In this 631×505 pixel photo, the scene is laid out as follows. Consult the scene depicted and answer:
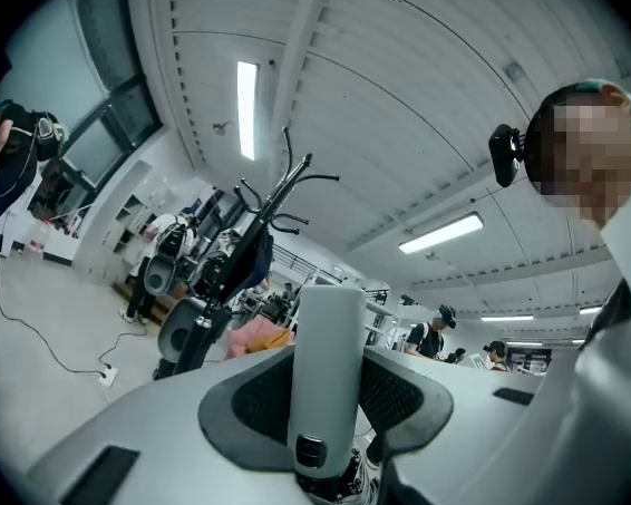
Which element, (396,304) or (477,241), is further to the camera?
(396,304)

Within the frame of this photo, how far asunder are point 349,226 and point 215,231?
4941 millimetres

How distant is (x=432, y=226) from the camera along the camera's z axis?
2.069 m

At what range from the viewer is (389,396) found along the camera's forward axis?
5.7cm

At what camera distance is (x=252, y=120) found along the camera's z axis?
57.61 inches

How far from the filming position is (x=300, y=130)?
5.865 ft

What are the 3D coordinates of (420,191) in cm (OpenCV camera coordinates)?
(123.8, -74.7, 174.3)

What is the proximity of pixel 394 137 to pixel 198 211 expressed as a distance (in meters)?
4.783

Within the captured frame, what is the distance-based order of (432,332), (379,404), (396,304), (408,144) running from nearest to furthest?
(379,404) < (432,332) < (408,144) < (396,304)

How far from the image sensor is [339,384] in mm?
70

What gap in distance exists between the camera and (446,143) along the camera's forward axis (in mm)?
1156

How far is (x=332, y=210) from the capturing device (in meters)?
2.876

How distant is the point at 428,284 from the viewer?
3.331 meters

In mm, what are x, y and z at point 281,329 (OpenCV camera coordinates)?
(-455, 1006, 2067)

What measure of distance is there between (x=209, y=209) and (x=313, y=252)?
3.704 meters

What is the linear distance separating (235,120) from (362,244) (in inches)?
112.81

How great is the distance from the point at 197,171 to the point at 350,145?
3.442 m

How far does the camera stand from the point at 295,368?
3.07 inches

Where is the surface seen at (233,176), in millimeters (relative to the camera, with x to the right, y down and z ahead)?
(-1738, -1617, 3266)

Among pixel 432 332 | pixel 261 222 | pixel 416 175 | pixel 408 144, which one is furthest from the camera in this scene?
pixel 416 175

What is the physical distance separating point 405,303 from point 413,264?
1.565 meters

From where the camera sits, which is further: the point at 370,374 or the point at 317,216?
the point at 317,216

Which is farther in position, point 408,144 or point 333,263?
point 333,263
